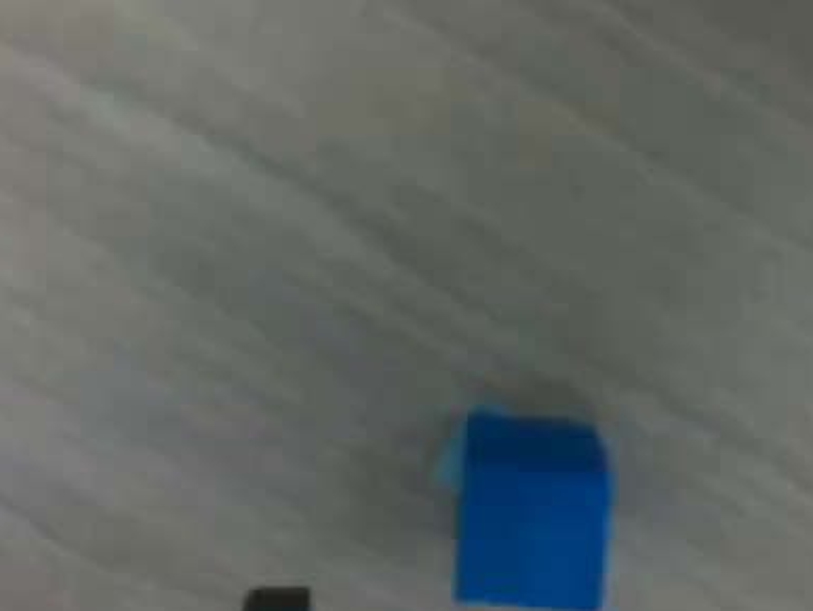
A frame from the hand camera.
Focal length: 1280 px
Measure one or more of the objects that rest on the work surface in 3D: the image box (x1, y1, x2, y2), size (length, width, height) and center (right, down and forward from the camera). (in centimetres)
- blue cube: [455, 411, 611, 611]; [2.7, 2.5, 2.6]; [2.2, 3.6, 23.9] cm

